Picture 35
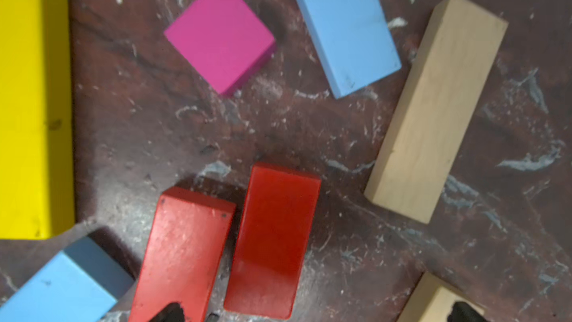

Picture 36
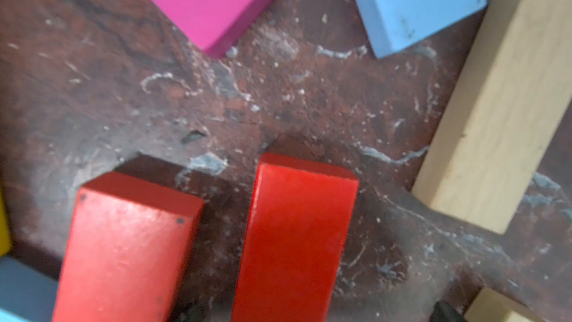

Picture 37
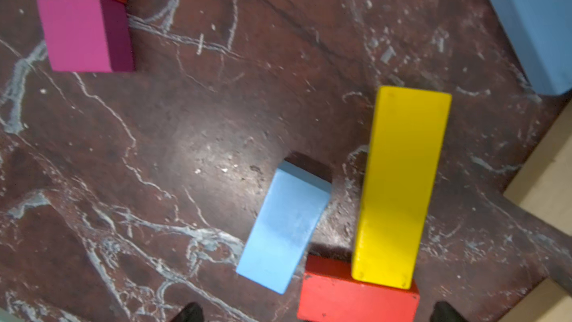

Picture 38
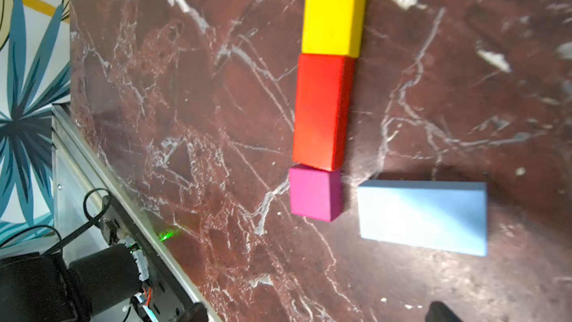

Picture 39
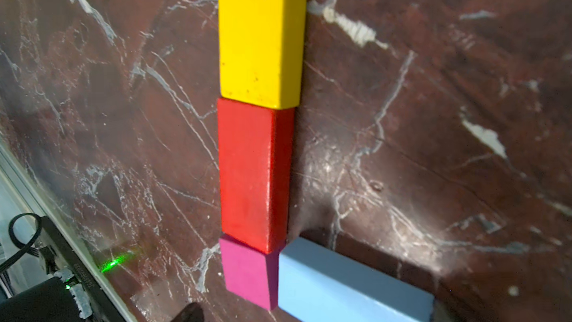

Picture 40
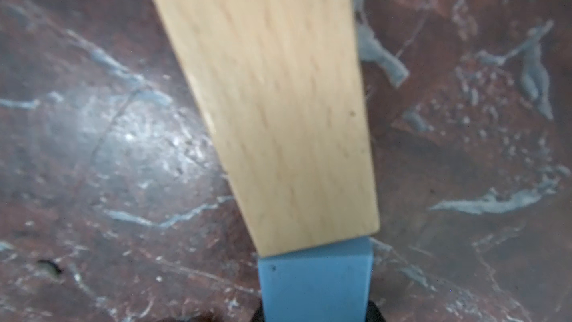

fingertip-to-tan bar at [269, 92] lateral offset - 0.8 cm to the left.
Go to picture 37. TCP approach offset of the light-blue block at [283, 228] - 4.4 cm.
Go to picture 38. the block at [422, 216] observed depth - 13.2 cm.
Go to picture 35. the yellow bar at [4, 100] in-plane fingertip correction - 11.3 cm to the left and 6.3 cm up.
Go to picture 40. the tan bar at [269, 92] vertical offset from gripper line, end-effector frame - 7.7 cm up.
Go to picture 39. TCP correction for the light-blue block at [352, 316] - 1.3 cm to the right and 0.7 cm down.
